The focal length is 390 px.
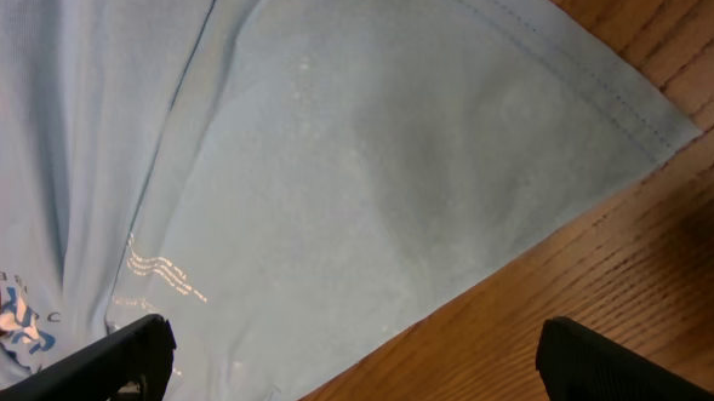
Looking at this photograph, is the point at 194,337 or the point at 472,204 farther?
the point at 194,337

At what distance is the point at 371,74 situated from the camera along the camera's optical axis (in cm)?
15.7

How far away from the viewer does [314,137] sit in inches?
7.14

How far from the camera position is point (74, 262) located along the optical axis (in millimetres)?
316

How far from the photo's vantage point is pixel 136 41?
7.54 inches

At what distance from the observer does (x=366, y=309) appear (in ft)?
0.74

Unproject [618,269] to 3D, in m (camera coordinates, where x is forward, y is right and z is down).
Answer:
(0.160, 0.107, 0.028)

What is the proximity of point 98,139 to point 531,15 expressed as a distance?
0.798 ft

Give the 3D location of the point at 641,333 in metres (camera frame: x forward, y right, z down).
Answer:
(0.170, 0.123, 0.058)

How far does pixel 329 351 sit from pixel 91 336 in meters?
0.25

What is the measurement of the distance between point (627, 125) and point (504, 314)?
0.10m

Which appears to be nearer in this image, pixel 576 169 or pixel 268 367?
pixel 576 169

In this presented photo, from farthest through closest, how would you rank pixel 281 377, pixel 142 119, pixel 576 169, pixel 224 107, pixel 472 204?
pixel 281 377, pixel 142 119, pixel 224 107, pixel 472 204, pixel 576 169

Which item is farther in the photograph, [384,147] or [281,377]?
[281,377]

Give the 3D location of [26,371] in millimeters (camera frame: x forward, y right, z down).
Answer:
(456, -385, 199)

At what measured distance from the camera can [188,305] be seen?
29.3 cm

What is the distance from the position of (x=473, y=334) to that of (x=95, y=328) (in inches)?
13.29

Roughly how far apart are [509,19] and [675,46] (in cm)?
5.0

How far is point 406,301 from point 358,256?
3.6 cm

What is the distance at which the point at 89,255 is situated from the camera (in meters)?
0.31

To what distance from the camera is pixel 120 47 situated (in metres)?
0.20

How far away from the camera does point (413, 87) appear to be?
15.4 cm

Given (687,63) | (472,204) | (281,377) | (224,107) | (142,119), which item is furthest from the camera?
(281,377)
